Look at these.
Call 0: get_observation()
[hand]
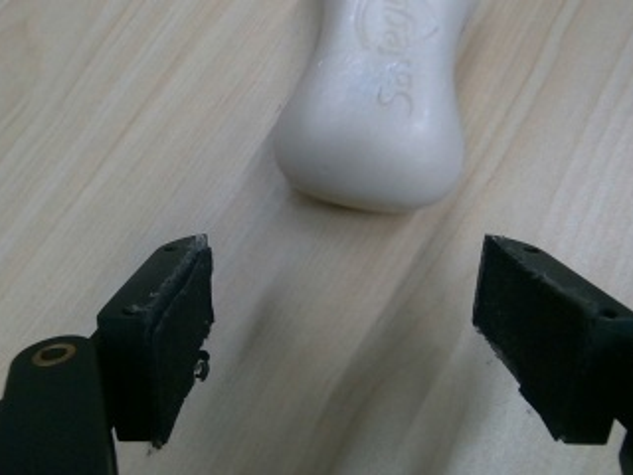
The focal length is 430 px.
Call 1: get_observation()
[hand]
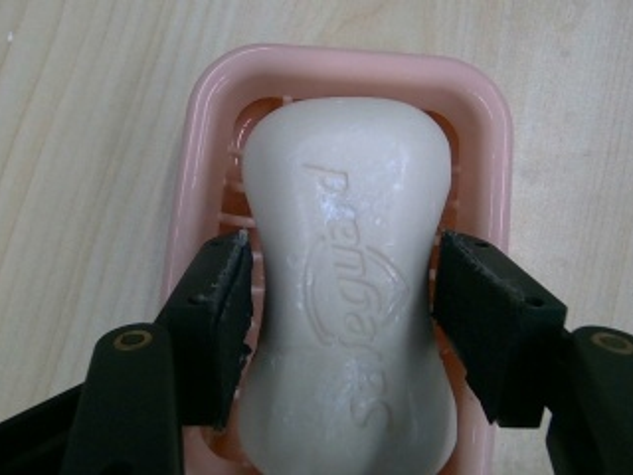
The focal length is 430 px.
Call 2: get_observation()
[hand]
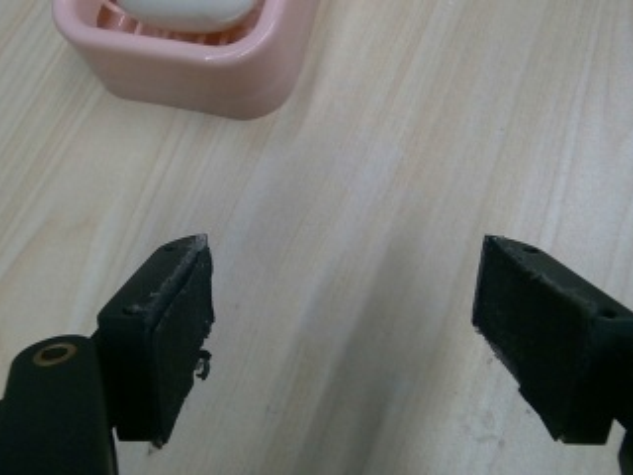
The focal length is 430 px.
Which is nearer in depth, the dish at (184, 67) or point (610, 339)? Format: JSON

{"answer": "point (610, 339)"}

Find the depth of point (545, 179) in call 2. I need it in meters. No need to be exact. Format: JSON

{"answer_m": 0.15}

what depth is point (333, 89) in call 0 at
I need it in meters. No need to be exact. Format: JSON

{"answer_m": 0.11}

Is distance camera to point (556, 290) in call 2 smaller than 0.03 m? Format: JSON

{"answer": false}

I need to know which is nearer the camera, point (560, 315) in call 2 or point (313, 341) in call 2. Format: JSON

{"answer": "point (560, 315) in call 2"}

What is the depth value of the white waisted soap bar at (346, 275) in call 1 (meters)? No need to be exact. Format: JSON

{"answer_m": 0.08}

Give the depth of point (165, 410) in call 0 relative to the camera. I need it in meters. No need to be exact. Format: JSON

{"answer_m": 0.07}

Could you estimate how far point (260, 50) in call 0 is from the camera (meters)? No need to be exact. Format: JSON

{"answer_m": 0.15}

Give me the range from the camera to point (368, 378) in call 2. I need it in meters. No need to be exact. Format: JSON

{"answer_m": 0.14}

